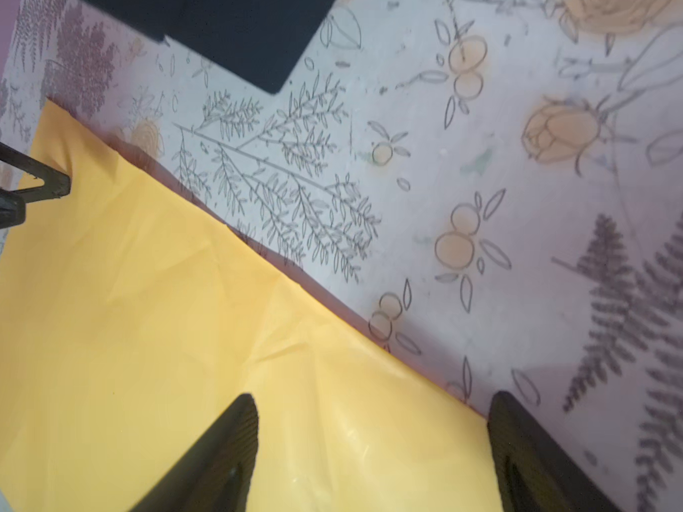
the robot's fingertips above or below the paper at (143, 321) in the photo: Below.
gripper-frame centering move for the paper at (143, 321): Left 13.5 centimeters and down 4.7 centimeters.
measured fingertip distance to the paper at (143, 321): 16.8 centimeters.
